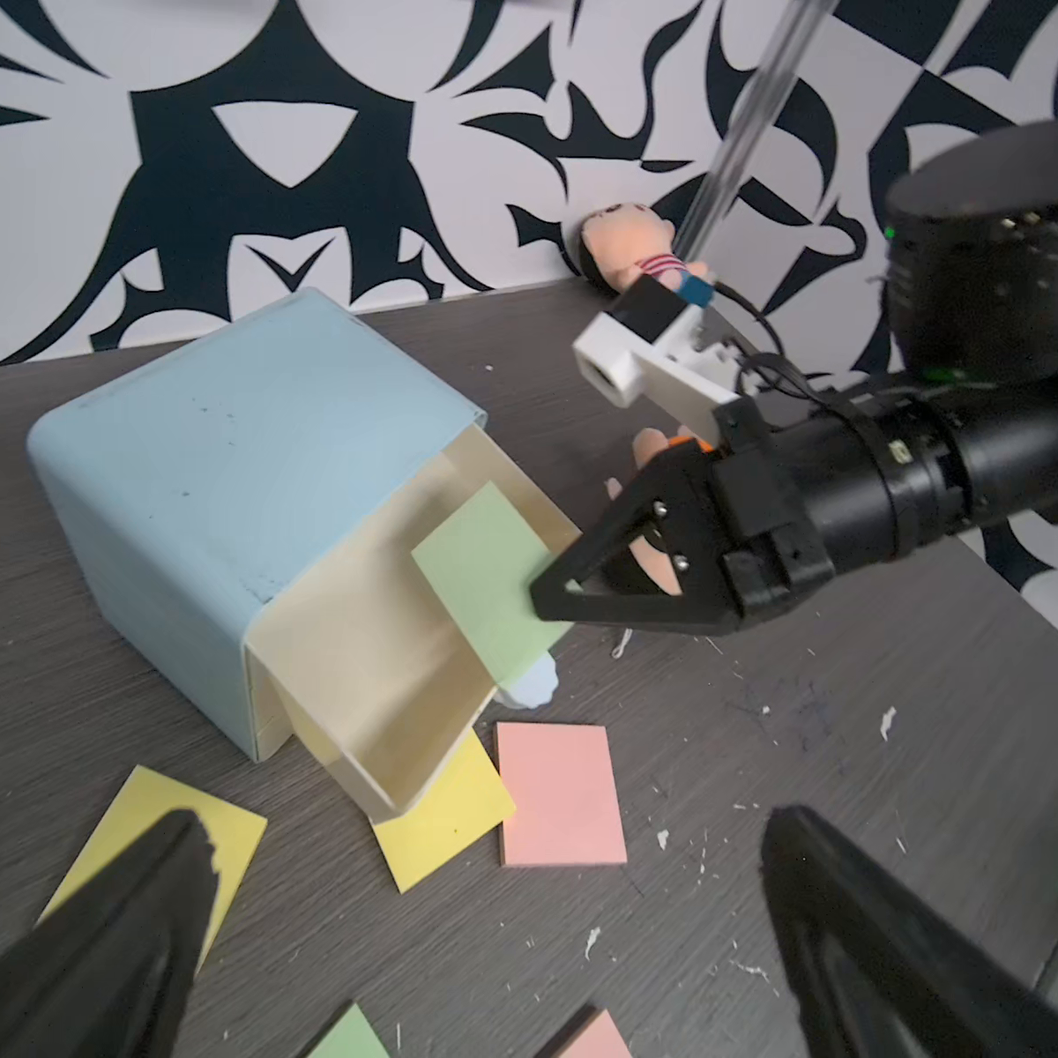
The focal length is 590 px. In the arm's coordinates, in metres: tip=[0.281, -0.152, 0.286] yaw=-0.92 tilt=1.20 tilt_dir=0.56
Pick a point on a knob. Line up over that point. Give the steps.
Knob: pixel (532, 689)
Going straight down, the gripper lands at: (351, 993)
Offset right in the picture ≈ 0.057 m
Offset up in the picture ≈ 0.095 m
Picture right, in the arm's axes = (cos(yaw), sin(yaw)) = (cos(-0.92), sin(-0.92)) = (0.606, -0.796)
Picture up, in the arm's axes = (-sin(yaw), cos(yaw)) = (0.796, 0.606)
Move = offset right × picture right + offset up × picture up = 0.057 × (0.606, -0.796) + 0.095 × (0.796, 0.606) = (0.110, 0.012) m
Target = tip + move = (0.281, -0.152) + (0.110, 0.012) = (0.391, -0.140) m
Length of the move = √(0.110² + 0.012²) = 0.111 m
Lined up to begin with (within 0.02 m)? 0.111 ≥ 0.02, so no
